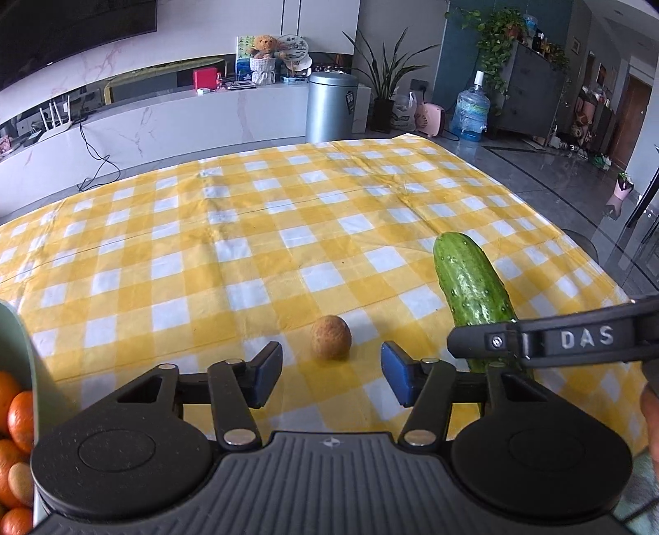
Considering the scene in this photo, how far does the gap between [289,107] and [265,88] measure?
17.9cm

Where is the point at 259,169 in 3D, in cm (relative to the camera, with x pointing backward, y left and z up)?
(-38.7, 9.6, 14.2)

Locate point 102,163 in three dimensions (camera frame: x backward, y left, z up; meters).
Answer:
(-1.156, 1.152, 0.561)

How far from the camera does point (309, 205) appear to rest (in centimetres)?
32.9

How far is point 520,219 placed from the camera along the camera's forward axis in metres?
0.375

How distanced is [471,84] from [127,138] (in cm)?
259.1

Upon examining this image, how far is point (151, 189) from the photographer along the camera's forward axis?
33.9cm

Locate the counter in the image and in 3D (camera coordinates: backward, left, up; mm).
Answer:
(173, 230), at (-281, 159, 46)

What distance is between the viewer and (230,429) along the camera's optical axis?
0.062m

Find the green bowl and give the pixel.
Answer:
(17, 342)

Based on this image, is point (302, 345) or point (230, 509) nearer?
point (230, 509)

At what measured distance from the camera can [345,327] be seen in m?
0.193

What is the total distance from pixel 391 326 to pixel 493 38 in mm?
2748

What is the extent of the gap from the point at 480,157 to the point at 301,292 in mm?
2063

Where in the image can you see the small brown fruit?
(330,344)

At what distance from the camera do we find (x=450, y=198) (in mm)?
382

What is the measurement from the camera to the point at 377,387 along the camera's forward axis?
7.31 inches

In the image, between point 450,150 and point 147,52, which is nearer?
point 147,52

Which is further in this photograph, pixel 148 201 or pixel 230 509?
pixel 148 201

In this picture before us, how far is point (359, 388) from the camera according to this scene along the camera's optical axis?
18.4cm
